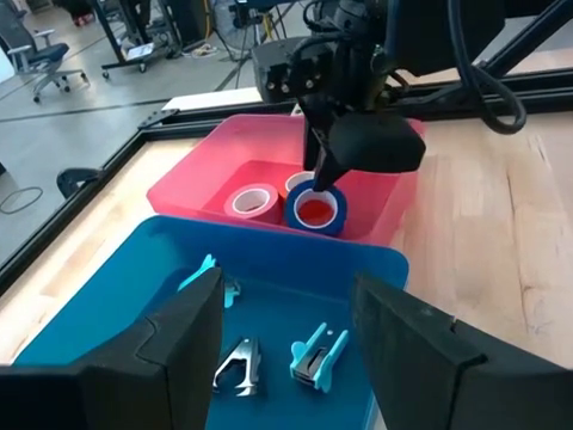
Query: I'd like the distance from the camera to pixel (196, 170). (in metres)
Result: 0.490 m
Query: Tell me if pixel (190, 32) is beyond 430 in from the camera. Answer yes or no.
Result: no
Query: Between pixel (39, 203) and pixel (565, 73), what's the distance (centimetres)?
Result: 300.1 cm
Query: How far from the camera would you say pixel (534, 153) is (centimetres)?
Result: 44.4 cm
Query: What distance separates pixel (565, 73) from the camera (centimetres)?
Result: 52.3 cm
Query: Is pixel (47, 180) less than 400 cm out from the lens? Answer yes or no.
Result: yes
